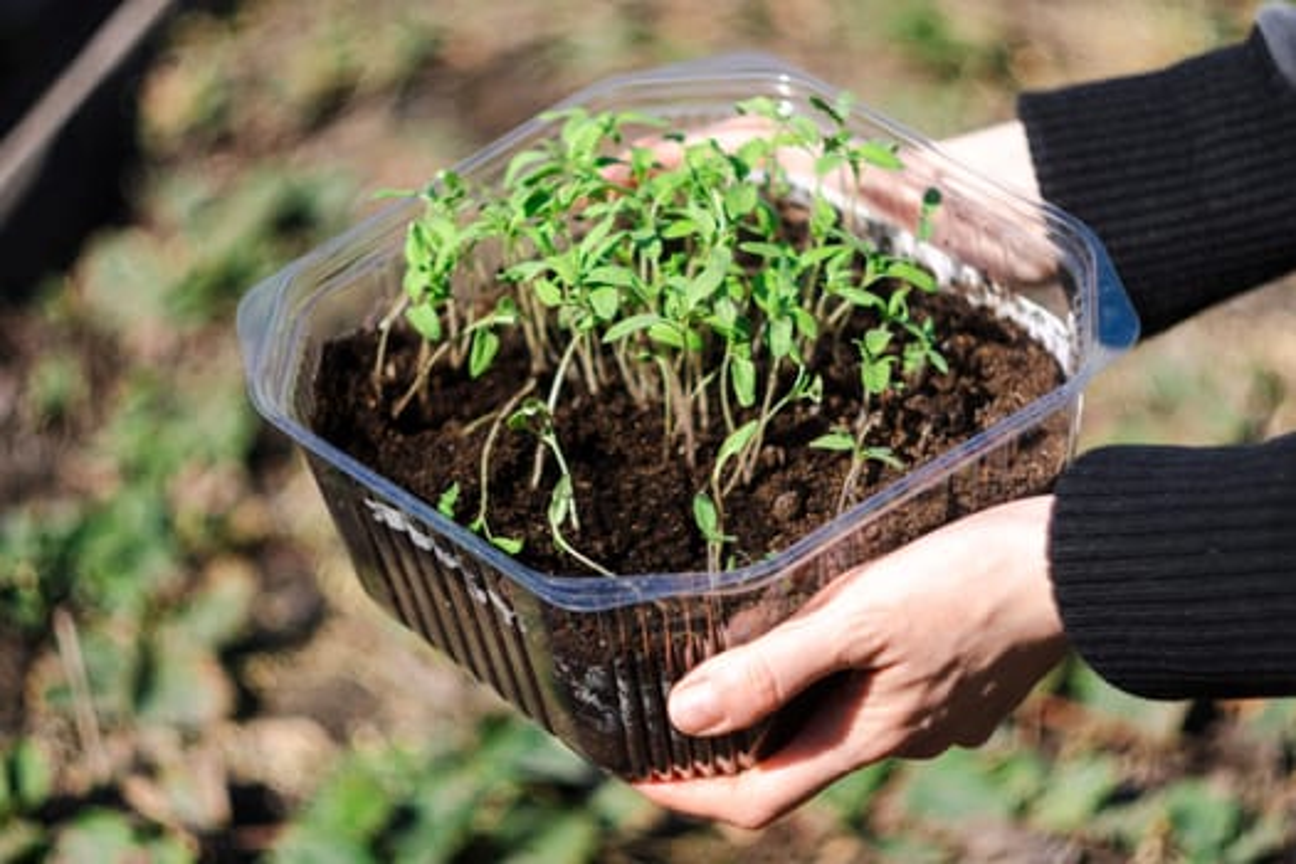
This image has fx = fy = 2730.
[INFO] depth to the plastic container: 804 mm
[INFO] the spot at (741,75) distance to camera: 939 mm
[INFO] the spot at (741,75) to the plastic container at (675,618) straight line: 225 mm
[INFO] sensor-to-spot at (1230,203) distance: 937 mm
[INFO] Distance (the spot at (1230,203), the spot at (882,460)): 186 mm
